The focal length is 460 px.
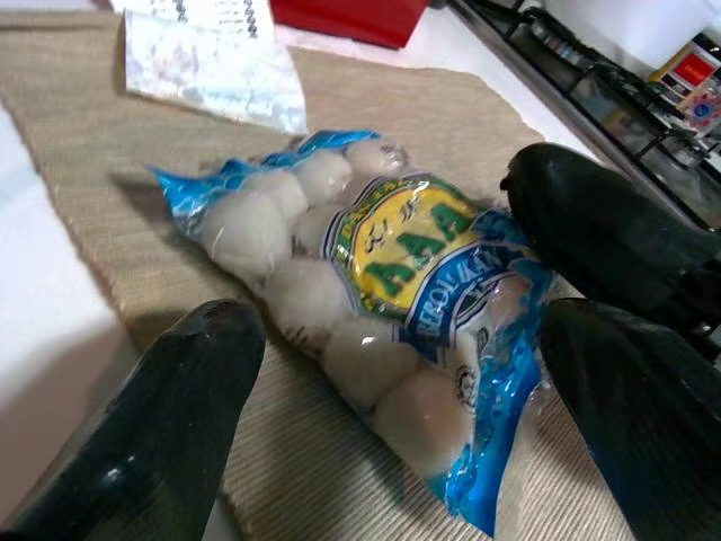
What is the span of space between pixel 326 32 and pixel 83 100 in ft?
0.594

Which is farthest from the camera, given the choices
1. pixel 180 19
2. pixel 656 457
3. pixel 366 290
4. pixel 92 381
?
pixel 180 19

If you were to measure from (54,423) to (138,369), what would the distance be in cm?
4.8

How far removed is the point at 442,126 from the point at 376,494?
0.230m

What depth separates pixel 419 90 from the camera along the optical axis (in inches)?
12.00

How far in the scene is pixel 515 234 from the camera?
177 millimetres

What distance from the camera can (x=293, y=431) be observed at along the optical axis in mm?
115

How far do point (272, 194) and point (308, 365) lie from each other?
0.176 ft

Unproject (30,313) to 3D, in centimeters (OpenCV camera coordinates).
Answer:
(-8.1, 1.1, 11.0)

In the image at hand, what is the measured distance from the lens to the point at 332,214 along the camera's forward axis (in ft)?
0.475

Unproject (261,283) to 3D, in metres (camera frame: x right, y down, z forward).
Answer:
(-0.028, 0.004, 0.126)

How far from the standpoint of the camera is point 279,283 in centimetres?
12.4

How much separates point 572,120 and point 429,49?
0.178 m

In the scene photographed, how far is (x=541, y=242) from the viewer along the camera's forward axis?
0.561ft

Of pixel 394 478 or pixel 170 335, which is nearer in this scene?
pixel 170 335

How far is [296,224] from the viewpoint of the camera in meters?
0.139

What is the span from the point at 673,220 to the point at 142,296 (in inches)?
6.60

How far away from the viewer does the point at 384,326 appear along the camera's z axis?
0.401 feet

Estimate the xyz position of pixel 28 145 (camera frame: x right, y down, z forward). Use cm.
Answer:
(-10.1, -3.8, 13.7)

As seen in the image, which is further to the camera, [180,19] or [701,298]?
[180,19]

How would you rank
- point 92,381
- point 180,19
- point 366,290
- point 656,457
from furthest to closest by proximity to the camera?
point 180,19, point 366,290, point 92,381, point 656,457

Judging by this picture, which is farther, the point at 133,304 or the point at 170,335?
the point at 133,304

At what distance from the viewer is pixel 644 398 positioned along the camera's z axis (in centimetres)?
7.0
